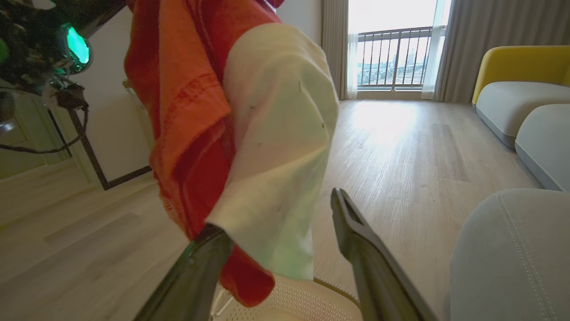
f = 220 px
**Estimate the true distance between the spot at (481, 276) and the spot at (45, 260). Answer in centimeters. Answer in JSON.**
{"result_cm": 134}

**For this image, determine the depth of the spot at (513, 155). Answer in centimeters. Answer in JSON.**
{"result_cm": 129}

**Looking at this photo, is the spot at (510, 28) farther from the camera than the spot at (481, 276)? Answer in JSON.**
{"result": true}

